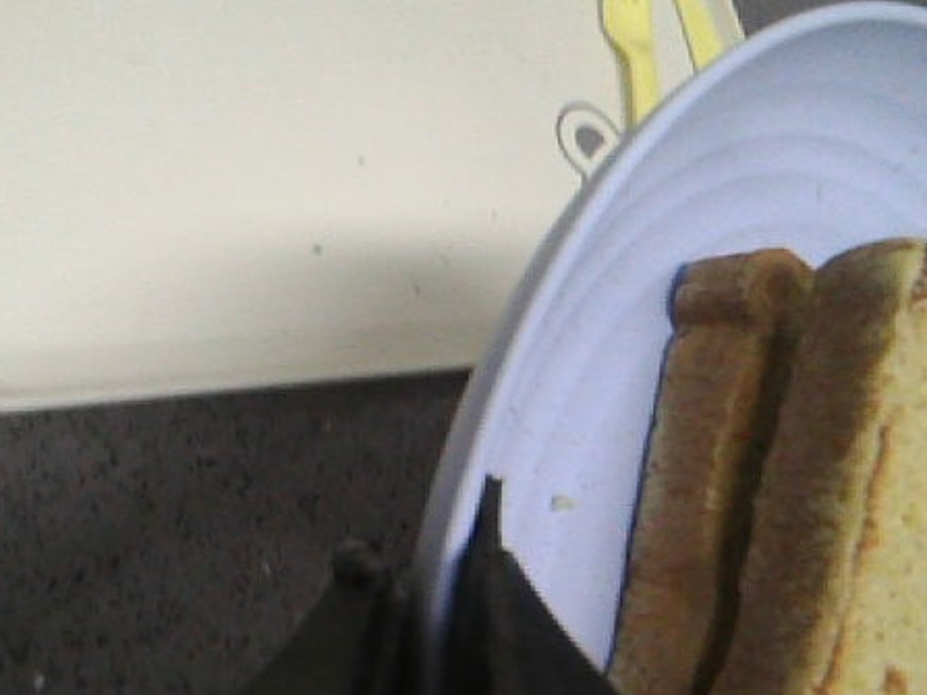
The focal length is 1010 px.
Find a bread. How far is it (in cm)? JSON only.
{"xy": [737, 306], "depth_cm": 17.8}
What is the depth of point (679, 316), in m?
0.188
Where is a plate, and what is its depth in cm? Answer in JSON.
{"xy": [861, 121], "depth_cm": 19.5}
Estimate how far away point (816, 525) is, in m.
0.159
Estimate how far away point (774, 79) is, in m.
0.175
